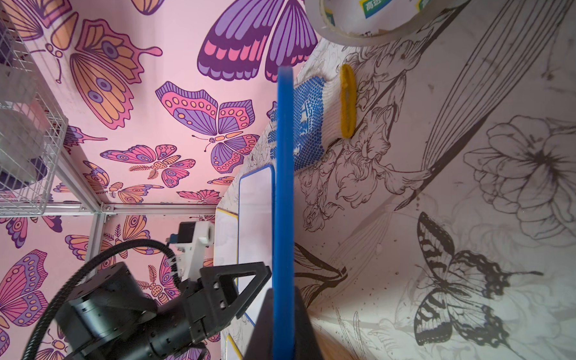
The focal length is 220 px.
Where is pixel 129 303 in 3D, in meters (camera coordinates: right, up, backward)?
(-0.185, -0.134, -0.248)

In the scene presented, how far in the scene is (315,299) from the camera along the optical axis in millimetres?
280

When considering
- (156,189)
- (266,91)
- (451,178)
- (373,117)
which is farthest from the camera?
(156,189)

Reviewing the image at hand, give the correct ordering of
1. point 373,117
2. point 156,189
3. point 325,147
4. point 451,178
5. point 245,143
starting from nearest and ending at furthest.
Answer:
point 451,178, point 373,117, point 325,147, point 245,143, point 156,189

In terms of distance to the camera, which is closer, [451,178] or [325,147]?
[451,178]

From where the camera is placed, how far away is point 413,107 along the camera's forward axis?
0.595ft

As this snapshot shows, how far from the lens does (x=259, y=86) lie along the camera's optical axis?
1.243ft

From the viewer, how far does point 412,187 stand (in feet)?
0.584

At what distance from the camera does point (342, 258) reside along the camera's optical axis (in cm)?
24.2

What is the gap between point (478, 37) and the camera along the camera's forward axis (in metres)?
0.145

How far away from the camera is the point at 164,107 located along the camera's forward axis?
0.394 meters

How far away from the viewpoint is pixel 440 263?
0.158 meters

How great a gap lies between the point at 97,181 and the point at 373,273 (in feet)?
2.427

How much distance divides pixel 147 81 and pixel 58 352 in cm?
75.6

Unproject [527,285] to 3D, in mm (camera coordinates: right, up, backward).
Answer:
(129, -53, -121)

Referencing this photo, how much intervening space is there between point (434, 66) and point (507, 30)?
0.133 ft

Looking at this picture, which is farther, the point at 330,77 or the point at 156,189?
the point at 156,189

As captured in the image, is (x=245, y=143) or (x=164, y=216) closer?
(x=245, y=143)

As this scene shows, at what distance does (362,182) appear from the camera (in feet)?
0.733

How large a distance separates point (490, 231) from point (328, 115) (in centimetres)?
18.2

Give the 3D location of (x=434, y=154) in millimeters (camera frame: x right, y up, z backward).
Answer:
(109, 18, -165)

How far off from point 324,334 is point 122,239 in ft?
2.567

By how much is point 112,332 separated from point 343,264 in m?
0.270
